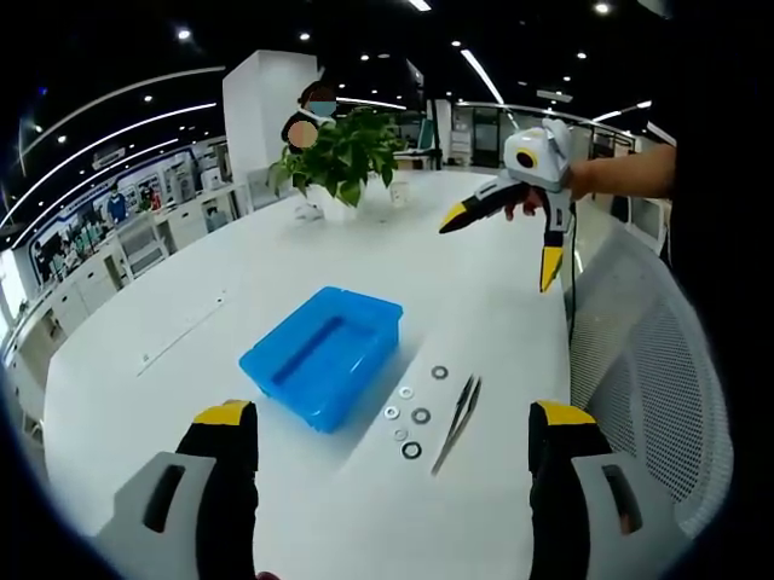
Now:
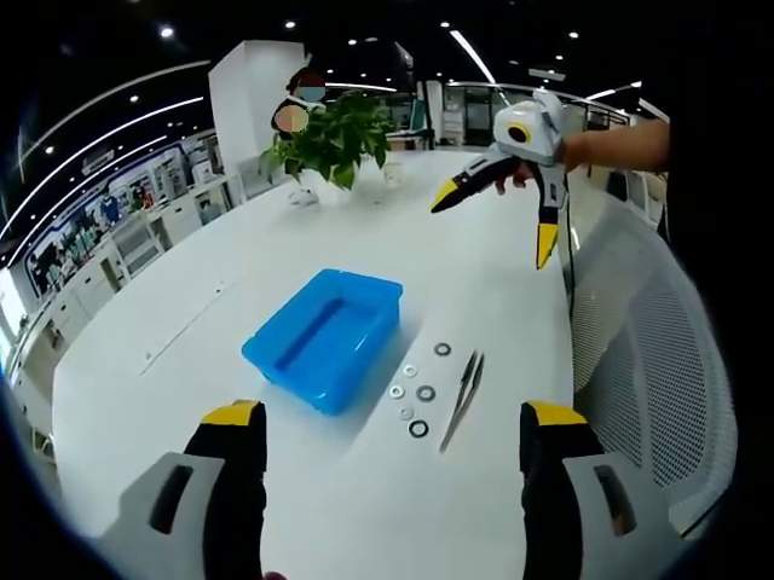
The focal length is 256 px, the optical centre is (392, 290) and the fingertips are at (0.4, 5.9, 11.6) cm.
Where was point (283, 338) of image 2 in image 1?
[281, 353]
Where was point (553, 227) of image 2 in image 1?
[557, 250]
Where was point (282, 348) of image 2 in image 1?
[280, 362]
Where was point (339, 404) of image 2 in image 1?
[333, 422]
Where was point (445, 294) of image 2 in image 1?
[446, 316]
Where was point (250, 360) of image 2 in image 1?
[248, 372]
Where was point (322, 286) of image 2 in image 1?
[323, 304]
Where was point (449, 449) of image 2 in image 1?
[442, 471]
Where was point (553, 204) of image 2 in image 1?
[558, 229]
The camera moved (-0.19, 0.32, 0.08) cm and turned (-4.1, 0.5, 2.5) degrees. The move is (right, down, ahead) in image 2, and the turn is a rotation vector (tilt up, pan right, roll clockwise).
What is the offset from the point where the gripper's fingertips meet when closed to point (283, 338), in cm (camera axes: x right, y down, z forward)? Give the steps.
In image 1: (281, 353)
Lens distortion: small
Without the rotation = (281, 353) rotated by (4.1, -0.5, -2.5) degrees = (283, 339)
Parallax in y = 339 - 338 = 1 px, too small to triangulate
Estimated depth ≈ 28.7 cm
Right of the camera ≈ -13.3 cm
Down from the camera ≈ 5.9 cm
From the fingertips = (right, down, depth) - fingertips = (-13.3, 5.9, 28.7) - (0.4, 5.9, 11.6) = (-13.7, 0.0, 17.1) cm
Between the fingers? no
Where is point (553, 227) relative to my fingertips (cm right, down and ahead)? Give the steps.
In image 1: (557, 250)
Lens distortion: too large to triangulate
Estimated depth ≈ 24.0 cm
Right of the camera ≈ 18.0 cm
Down from the camera ≈ -7.1 cm
From the fingertips = (right, down, depth) - fingertips = (18.0, -7.1, 24.0) - (0.4, 5.9, 11.6) = (17.6, -13.0, 12.4) cm
Between the fingers? no
